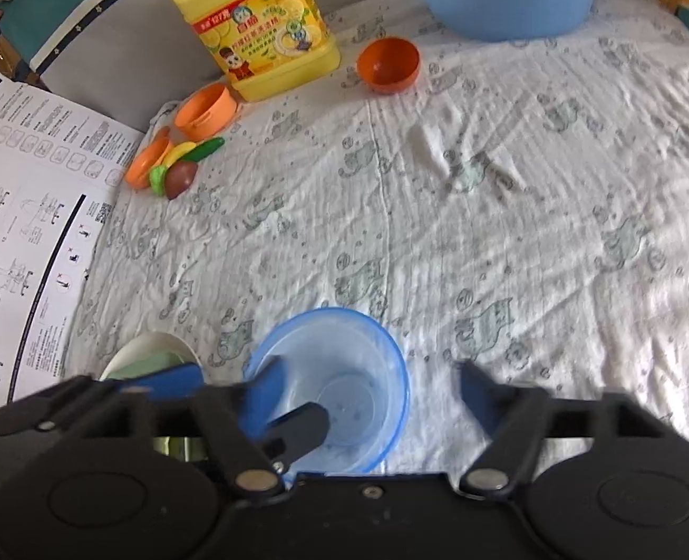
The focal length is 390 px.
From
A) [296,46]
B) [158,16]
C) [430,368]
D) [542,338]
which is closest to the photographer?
[542,338]

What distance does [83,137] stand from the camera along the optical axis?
615mm

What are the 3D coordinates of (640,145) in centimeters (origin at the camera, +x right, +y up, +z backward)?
(23.0, 10.5, -22.9)

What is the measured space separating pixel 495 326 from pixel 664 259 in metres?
0.124

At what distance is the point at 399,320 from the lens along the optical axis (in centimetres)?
25.6

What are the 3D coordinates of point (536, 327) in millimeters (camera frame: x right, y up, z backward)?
(114, -29, -213)

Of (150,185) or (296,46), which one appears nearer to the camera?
(296,46)

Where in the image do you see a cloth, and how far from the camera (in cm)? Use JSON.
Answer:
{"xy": [541, 218], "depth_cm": 24.2}

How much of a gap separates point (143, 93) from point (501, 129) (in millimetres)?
670

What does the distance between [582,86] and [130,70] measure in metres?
0.733

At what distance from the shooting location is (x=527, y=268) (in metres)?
0.232

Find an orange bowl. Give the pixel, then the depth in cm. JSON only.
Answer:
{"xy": [389, 65], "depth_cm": 37.1}

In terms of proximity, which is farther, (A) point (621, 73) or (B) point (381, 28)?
(B) point (381, 28)

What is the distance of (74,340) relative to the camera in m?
0.433

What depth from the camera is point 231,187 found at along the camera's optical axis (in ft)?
1.331

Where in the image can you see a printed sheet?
(3, 218)

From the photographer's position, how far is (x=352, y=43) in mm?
444

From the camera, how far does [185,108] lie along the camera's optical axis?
0.509m

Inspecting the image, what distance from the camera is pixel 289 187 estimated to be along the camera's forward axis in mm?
366

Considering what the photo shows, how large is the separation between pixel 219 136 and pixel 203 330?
26.5 cm

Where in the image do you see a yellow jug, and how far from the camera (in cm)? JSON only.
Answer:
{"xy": [261, 28], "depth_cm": 38.7}
